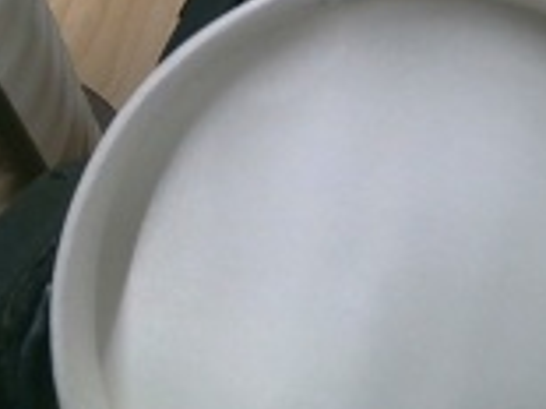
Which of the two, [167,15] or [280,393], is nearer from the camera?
[280,393]

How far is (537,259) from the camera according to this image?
0.074 metres

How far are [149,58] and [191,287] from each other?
0.206 m

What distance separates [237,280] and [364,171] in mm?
17

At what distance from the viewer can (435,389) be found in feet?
0.247

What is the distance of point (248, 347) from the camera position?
0.078m

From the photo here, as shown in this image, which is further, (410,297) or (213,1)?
(213,1)

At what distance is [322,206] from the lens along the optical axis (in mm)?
77

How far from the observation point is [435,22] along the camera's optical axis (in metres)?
0.072

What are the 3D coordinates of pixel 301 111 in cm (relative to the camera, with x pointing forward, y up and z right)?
(7.6, 0.9, 0.3)

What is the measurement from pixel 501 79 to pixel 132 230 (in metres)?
0.040

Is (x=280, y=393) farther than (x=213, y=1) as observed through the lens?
No

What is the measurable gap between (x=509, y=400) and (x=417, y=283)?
0.56 inches

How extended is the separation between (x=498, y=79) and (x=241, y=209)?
0.094 feet

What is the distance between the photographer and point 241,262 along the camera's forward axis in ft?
0.256

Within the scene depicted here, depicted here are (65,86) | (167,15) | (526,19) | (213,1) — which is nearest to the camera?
(526,19)

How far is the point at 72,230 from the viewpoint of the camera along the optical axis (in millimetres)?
74

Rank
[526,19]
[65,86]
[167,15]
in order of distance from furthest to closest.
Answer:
[167,15] → [65,86] → [526,19]

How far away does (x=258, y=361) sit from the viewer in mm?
77

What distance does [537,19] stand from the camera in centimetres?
7.1

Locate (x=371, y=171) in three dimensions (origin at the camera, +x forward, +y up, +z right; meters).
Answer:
(0.076, 0.003, 0.010)

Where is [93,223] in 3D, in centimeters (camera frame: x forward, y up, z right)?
(7.6, -0.2, -1.7)
